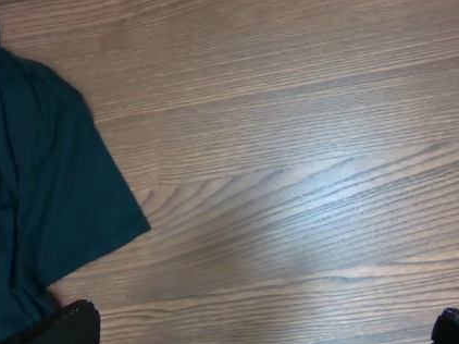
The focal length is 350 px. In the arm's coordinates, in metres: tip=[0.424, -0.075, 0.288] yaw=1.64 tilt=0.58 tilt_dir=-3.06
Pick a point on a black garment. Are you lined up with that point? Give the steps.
Black garment: pixel (29, 209)
Spot straight below the gripper: (269, 258)
Gap right in the picture ≈ -0.266 m
Gap up in the picture ≈ 0.051 m
Picture right, in the arm's axes = (cos(yaw), sin(yaw)) = (cos(1.64), sin(1.64)) = (-0.069, 0.998)
Picture up, in the arm's axes = (-sin(yaw), cos(yaw)) = (-0.998, -0.069)
Move = gap right × picture right + gap up × picture up = -0.266 × (-0.069, 0.998) + 0.051 × (-0.998, -0.069) = (-0.033, -0.269) m
Goal = tip + move = (0.424, -0.075) + (-0.033, -0.269) = (0.391, -0.344) m
Distance to move = √((-0.033)² + (-0.269)²) = 0.271 m
Lined up (within 0.02 m)? 0.271 ≥ 0.02, so no
